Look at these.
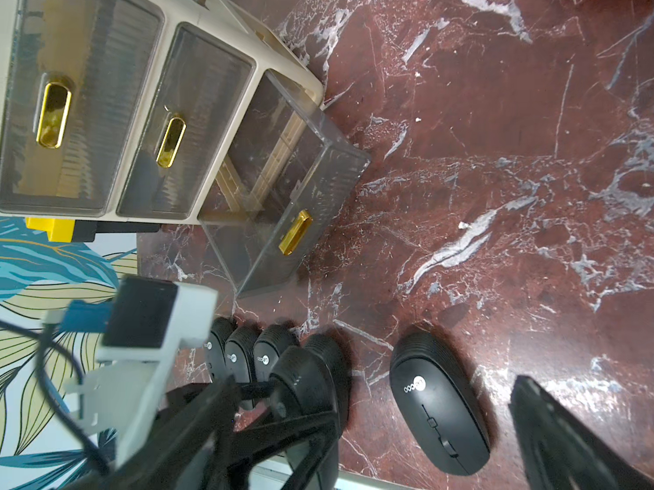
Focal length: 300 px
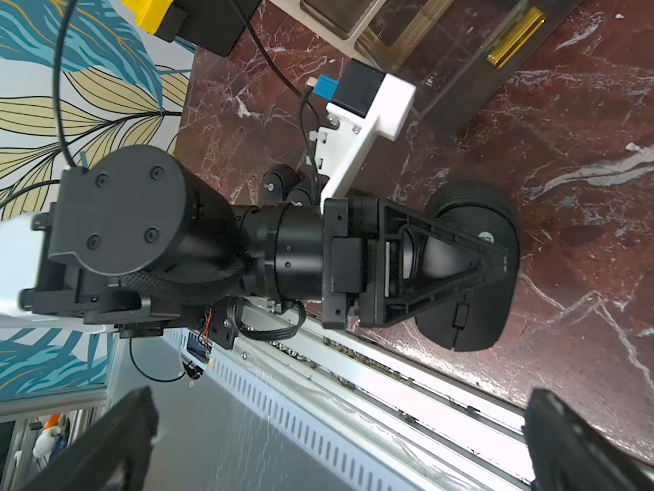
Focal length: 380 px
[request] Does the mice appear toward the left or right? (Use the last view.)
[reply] right
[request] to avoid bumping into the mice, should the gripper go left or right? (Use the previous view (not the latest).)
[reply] left
